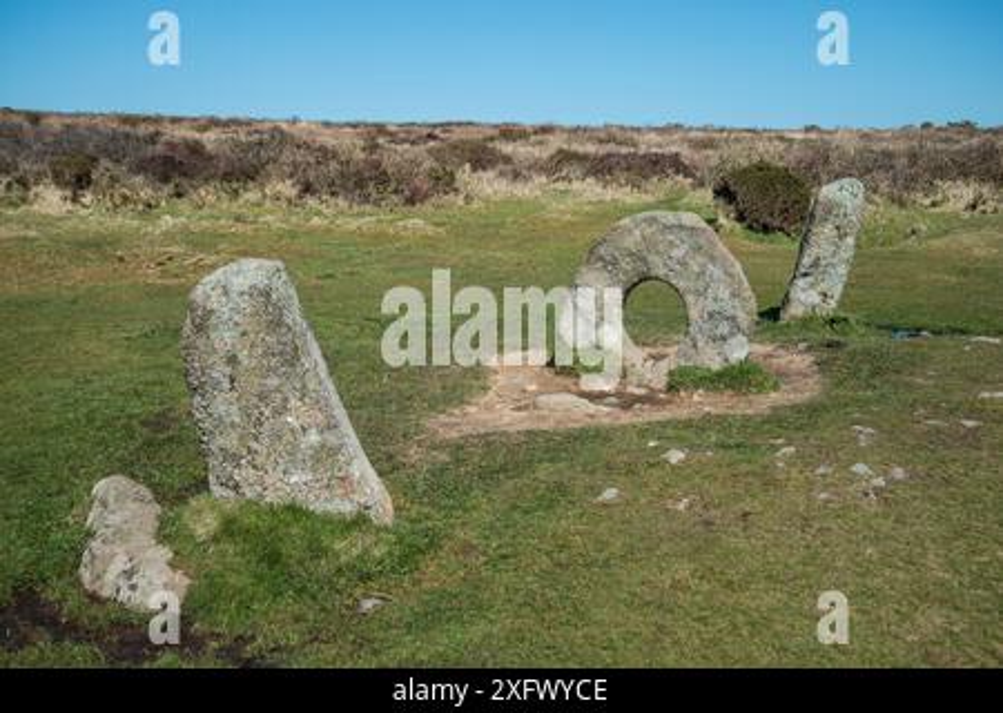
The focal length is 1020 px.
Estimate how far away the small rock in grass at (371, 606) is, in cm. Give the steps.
Edges: (355, 608), (386, 602)
Real span ≈ 27.0 cm
Apparent span = √((386 - 355)² + (608 - 602)²) = 32 px
Distance from the camera = focal length · real span / apparent span = 1020 · 27.0 / 32 = 860.6 cm
